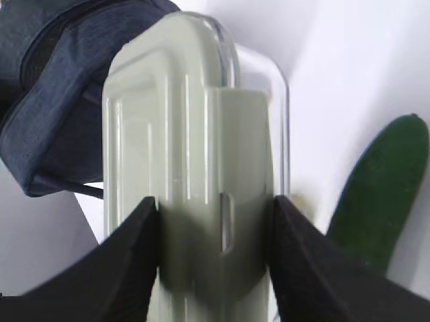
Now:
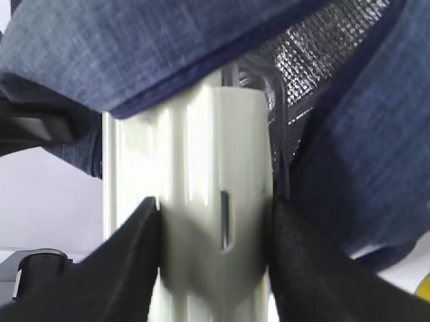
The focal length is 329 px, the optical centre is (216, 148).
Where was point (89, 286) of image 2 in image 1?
on the gripper
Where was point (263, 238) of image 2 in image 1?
on the gripper
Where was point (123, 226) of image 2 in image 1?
on the gripper
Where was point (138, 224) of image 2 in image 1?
on the gripper
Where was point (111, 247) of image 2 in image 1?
on the gripper
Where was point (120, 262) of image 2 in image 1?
on the gripper
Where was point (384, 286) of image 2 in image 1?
on the gripper
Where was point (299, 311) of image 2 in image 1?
on the gripper
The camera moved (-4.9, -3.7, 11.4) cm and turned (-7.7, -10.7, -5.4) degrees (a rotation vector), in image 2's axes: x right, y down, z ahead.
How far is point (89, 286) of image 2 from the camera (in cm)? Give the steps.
Match in image 1: it moves with the camera, so can't triangulate
Estimated depth ≈ 6.6 cm
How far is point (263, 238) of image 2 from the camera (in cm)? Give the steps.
Match in image 1: it moves with the camera, so can't triangulate
Estimated depth ≈ 10.5 cm
